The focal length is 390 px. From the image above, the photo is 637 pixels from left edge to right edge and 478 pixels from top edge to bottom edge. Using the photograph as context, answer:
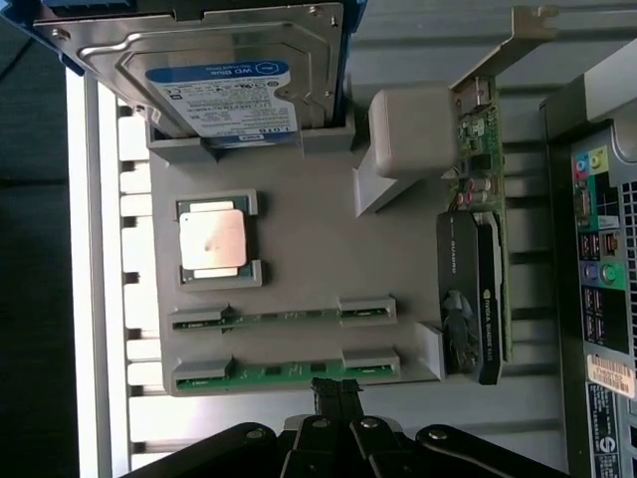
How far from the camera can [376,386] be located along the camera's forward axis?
0.899 ft

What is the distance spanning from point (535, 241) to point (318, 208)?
157 millimetres

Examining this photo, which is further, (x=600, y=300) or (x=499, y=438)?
(x=499, y=438)

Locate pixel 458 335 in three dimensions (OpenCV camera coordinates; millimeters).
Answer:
(80, 52, 222)

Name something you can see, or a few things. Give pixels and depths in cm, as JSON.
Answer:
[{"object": "hard drive", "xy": [224, 81], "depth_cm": 16.8}, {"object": "CPU chip", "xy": [210, 239], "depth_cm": 25.6}, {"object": "grey parts holder", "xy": [298, 249], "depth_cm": 26.9}, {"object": "graphics card", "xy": [474, 289], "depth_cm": 20.0}]

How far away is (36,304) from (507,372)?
1261 millimetres

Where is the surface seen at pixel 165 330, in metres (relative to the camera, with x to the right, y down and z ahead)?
(-0.105, 0.060, 0.270)

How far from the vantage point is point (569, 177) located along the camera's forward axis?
0.261 meters

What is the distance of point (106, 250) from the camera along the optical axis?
27.8 cm

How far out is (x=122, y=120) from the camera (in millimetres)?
280

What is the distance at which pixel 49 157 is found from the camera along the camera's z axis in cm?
113.3

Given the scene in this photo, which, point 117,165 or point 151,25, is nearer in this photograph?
point 151,25

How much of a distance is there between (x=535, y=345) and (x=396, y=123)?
0.726 feet

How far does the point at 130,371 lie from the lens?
0.275 metres

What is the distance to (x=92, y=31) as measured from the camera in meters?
0.129

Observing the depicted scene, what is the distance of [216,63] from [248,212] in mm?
119

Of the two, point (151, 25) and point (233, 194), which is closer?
point (151, 25)

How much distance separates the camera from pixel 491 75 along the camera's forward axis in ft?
0.627
